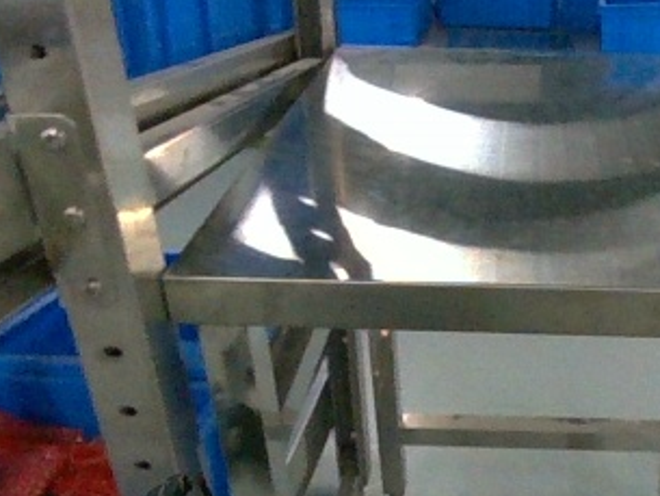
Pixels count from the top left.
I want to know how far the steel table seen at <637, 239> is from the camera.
24.3 inches
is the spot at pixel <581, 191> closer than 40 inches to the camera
yes
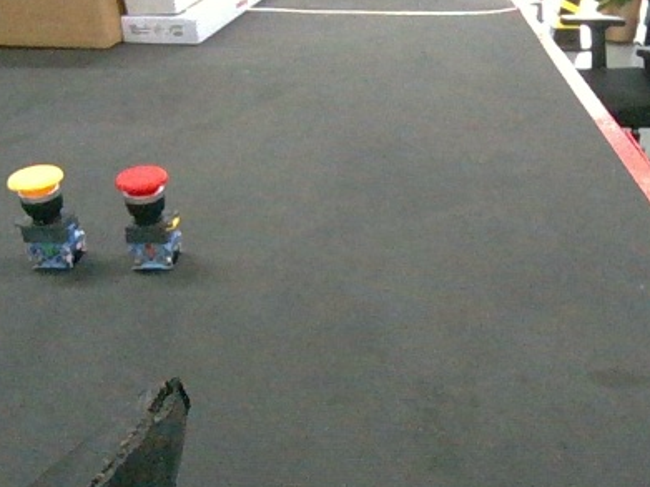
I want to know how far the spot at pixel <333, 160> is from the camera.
29.6 inches
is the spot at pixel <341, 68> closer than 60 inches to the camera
yes
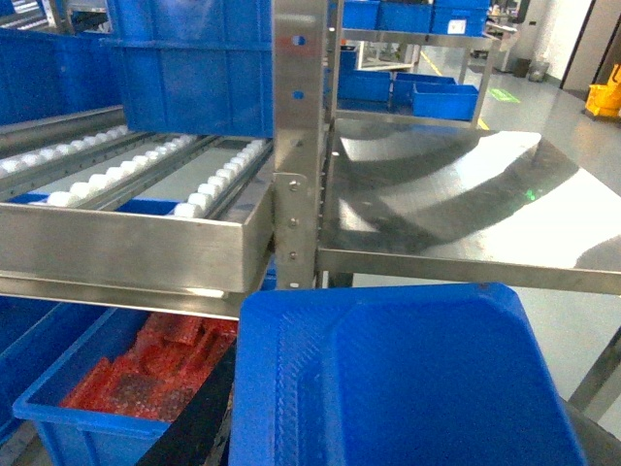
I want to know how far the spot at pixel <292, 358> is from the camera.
2.5 inches
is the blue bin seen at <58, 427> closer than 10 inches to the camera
no
